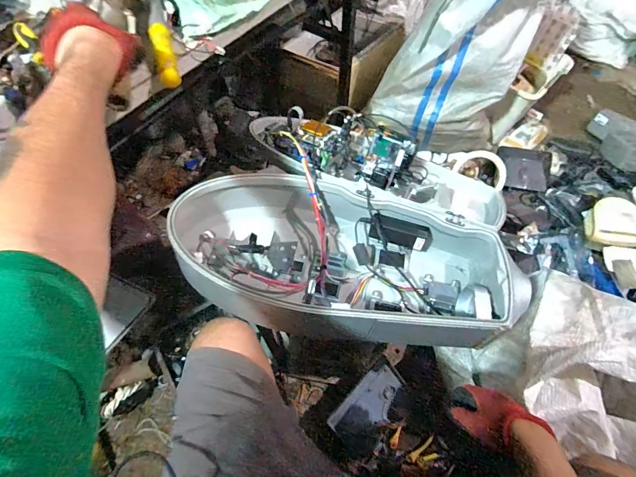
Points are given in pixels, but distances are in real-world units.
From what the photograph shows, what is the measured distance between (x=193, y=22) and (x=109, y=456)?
96.4cm

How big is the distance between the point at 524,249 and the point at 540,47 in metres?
0.731

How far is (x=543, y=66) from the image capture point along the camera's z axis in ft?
4.222

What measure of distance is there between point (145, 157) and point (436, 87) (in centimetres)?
104.7

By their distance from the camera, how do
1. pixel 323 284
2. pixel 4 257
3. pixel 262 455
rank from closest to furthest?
1. pixel 4 257
2. pixel 262 455
3. pixel 323 284

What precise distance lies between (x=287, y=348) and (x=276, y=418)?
450 mm

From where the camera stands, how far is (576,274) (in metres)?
1.041

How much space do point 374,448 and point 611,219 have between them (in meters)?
0.928

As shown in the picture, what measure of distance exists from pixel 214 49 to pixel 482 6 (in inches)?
26.34

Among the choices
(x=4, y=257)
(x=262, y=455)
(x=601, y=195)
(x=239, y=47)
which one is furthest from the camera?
(x=239, y=47)

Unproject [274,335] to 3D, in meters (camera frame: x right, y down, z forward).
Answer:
(-0.121, 0.269, 1.007)

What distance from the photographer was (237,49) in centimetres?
130.6

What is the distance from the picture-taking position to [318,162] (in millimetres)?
776

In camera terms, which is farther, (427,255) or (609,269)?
(609,269)

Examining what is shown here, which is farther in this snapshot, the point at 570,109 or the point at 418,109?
the point at 570,109

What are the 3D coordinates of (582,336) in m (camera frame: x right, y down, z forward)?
(0.473, 0.175, 0.653)

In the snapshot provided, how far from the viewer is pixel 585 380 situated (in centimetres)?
62.6

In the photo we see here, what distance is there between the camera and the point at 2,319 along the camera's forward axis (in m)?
0.226

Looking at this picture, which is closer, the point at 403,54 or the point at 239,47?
the point at 403,54

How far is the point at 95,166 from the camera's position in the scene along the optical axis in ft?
1.148

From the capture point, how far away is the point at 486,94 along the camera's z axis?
3.567 feet

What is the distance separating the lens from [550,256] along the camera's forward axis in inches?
42.73

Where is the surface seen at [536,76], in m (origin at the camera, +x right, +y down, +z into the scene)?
(0.748, -0.554, 1.251)
